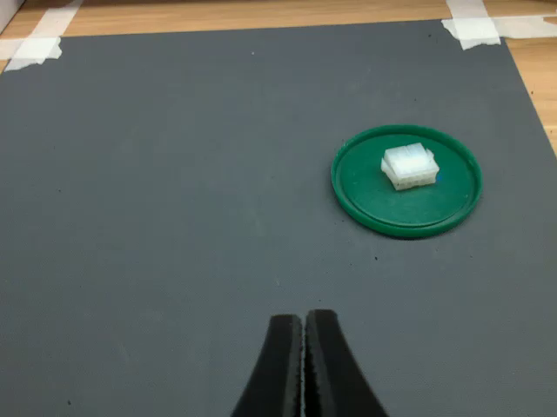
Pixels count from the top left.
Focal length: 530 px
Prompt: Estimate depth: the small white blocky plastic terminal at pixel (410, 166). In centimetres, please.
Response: 30.5 centimetres

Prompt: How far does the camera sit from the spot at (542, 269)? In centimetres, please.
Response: 26.8 centimetres

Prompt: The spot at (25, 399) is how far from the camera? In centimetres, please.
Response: 24.8 centimetres

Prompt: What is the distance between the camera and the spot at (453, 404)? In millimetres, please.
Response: 229 millimetres

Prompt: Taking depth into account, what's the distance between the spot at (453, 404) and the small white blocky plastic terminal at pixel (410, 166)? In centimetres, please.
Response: 13.2 centimetres

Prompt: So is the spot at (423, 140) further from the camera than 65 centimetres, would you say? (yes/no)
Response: No

